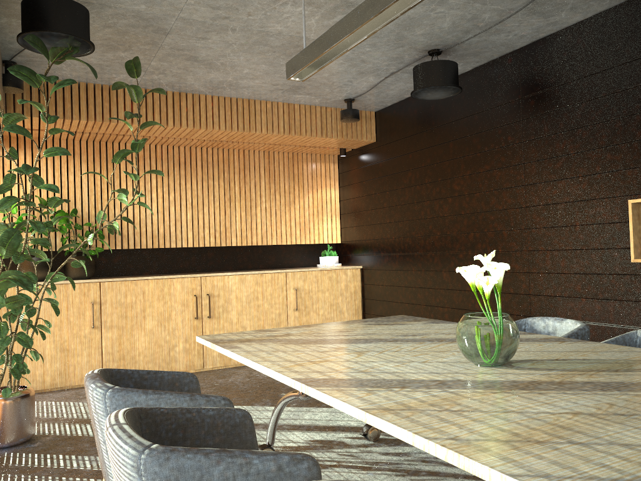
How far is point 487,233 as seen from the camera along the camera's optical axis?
607cm

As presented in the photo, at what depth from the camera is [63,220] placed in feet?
22.3

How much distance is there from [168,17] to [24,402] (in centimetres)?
340

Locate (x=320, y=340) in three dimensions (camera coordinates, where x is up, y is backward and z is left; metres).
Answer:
(-0.64, -3.58, 0.00)

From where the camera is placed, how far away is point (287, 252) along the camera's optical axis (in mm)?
8732

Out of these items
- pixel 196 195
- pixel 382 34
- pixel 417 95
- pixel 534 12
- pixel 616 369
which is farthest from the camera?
pixel 196 195

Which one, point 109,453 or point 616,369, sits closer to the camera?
point 109,453

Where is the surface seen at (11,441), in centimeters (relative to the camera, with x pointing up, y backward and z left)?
(-162, -449, 250)

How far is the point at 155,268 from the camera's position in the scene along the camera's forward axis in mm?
7801

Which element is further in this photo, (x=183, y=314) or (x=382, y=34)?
(x=183, y=314)

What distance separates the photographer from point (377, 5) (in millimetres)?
3263

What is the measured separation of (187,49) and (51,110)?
186 centimetres

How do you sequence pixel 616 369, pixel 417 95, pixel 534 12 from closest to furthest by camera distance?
pixel 616 369
pixel 534 12
pixel 417 95

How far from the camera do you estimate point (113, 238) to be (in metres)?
7.37

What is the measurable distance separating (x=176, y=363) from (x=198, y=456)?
567 cm

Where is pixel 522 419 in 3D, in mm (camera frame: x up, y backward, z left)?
(-580, -1803, -656)

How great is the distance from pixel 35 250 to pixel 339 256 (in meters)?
4.88

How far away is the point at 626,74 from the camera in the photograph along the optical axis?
4.62 metres

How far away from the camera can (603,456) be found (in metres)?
1.47

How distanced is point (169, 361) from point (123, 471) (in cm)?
557

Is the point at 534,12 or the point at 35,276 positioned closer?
the point at 35,276

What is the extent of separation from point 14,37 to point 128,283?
305 cm

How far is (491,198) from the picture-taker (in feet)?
19.7
